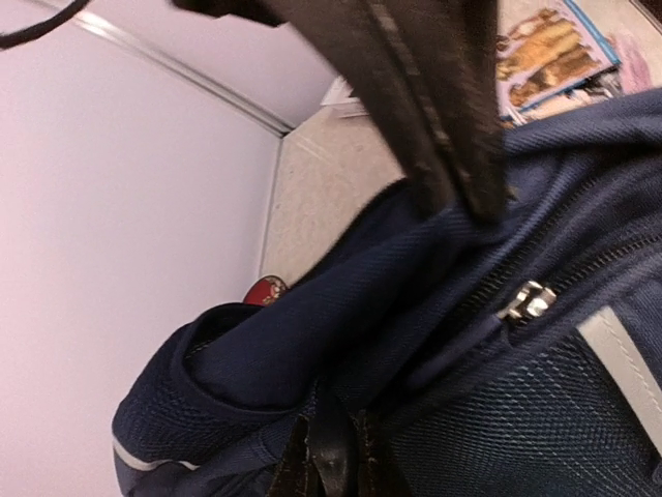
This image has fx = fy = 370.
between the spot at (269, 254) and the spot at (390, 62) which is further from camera The spot at (269, 254).
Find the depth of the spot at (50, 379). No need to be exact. About 38 cm.
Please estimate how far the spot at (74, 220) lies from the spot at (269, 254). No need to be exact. About 35 cm.
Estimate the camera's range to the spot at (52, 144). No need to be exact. About 47 cm.
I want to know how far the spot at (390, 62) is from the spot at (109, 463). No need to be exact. About 59 cm.
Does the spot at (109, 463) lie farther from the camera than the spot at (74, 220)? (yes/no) No.
